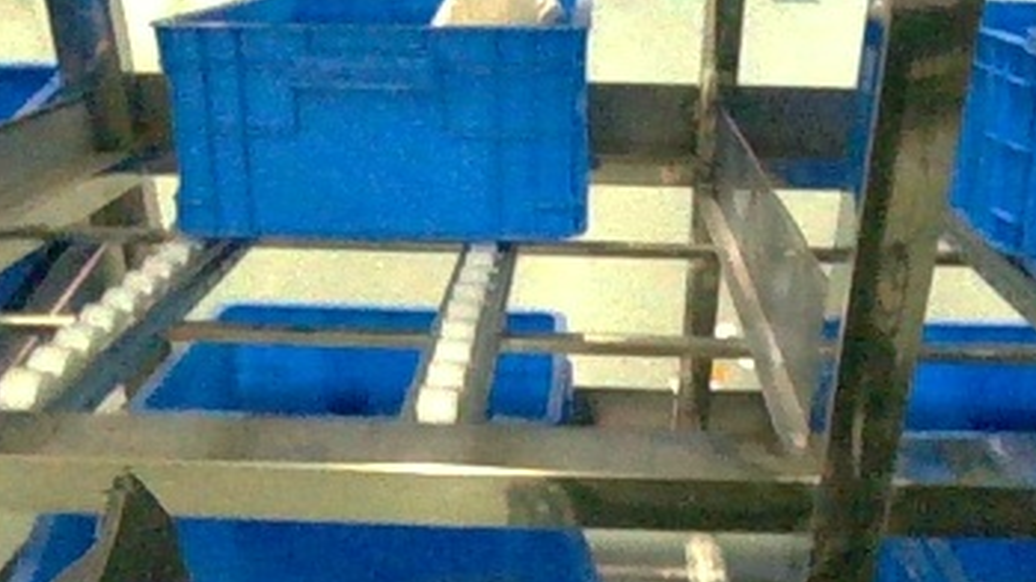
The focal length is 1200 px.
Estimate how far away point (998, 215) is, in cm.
90.5
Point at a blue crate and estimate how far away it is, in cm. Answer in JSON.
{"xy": [336, 117], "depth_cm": 85.0}
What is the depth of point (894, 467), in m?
0.59
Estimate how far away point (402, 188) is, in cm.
87.1
